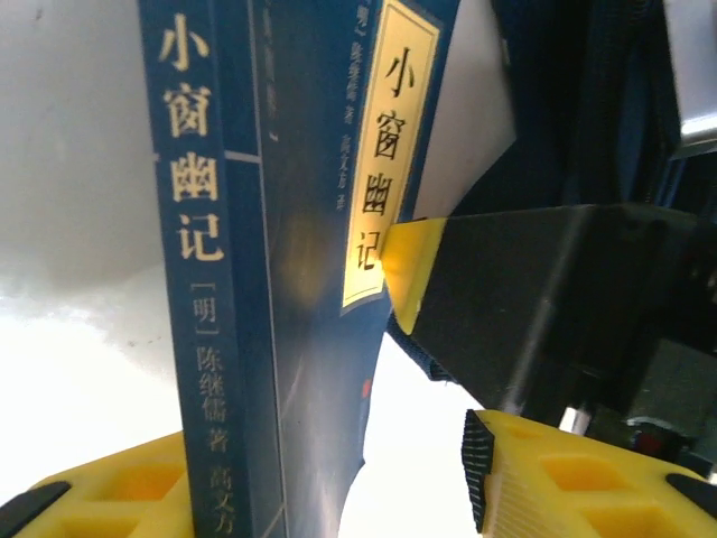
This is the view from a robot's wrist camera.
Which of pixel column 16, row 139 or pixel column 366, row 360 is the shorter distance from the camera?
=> pixel column 16, row 139
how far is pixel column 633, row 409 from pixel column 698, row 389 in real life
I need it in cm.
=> about 1.1 cm
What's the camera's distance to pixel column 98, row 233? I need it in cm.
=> about 11.1 cm
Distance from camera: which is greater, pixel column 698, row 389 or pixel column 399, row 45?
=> pixel column 399, row 45
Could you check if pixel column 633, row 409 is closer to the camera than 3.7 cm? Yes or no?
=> no
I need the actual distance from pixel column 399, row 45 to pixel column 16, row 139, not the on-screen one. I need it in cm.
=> about 9.9 cm
